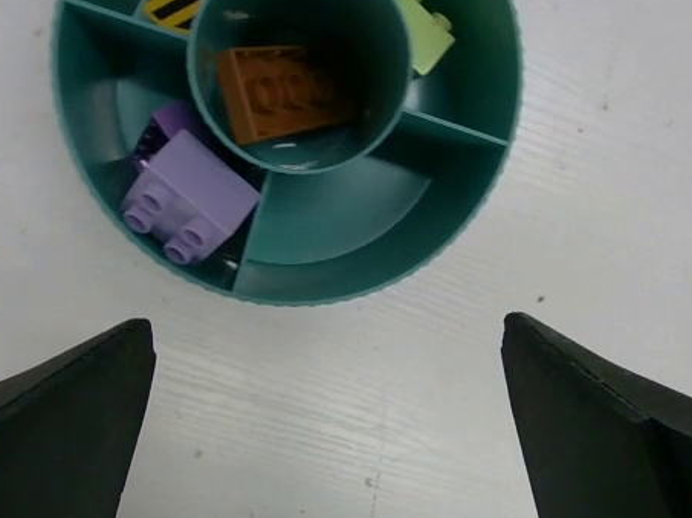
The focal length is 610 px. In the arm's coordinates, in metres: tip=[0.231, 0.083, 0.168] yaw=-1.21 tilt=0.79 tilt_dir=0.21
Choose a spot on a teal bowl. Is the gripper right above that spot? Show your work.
Teal bowl: at (316, 289)
Where the gripper would land: (309, 290)
Gap right in the image ≈ 0.003 m
Gap up in the image ≈ 0.000 m
Image right, in the arm's axes = (cos(yaw), sin(yaw)) = (cos(-1.21), sin(-1.21)) = (0.353, -0.936)
Image up, in the arm's axes = (-sin(yaw), cos(yaw)) = (0.936, 0.353)
Move = gap right * image right + gap up * image up = 0.003 * (0.353, -0.936) + 0.000 * (0.936, 0.353) = (0.001, -0.003) m
Target = tip + move = (0.231, 0.083) + (0.001, -0.003) = (0.232, 0.080) m
Length of the move = sqrt(0.001^2 + (-0.003)^2) = 0.003 m
Lined up (within 0.02 m)? 0.003 < 0.02, so yes
